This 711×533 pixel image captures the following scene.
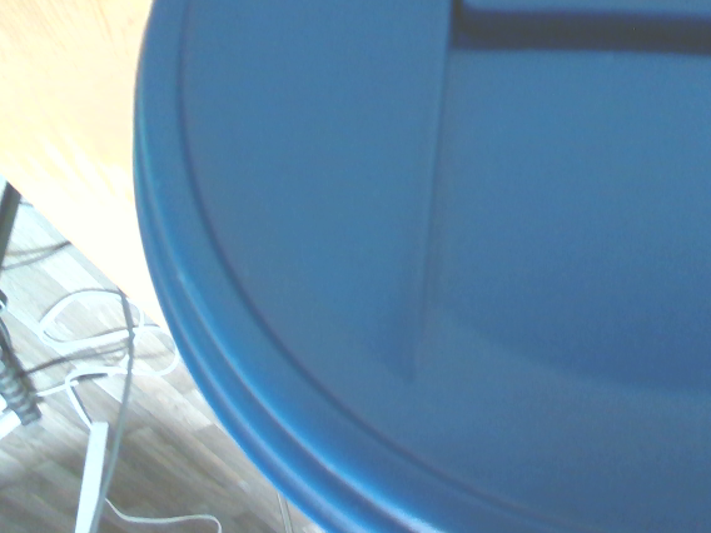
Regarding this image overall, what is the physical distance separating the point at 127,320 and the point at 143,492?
0.695 meters

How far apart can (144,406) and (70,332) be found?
0.290 m

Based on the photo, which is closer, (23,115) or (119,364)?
(23,115)

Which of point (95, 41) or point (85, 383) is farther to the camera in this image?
point (85, 383)

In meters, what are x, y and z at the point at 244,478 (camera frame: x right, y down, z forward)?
(-0.310, 0.594, 2.133)

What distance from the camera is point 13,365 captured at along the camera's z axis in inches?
66.67

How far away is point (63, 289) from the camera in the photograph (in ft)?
5.197

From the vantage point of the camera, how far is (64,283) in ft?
5.160

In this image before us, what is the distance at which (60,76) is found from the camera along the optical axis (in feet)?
1.131

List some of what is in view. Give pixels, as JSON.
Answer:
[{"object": "blue lid", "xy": [447, 282]}]

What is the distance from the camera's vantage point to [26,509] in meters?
2.139

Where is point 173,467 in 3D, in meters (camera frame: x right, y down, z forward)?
(-0.489, 0.540, 2.049)

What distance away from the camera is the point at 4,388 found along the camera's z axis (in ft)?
5.574

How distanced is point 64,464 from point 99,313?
1.971 feet

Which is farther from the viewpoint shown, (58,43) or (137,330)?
(137,330)

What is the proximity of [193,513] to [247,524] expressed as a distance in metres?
0.179

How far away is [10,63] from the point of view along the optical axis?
13.34 inches

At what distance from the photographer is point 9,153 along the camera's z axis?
372mm
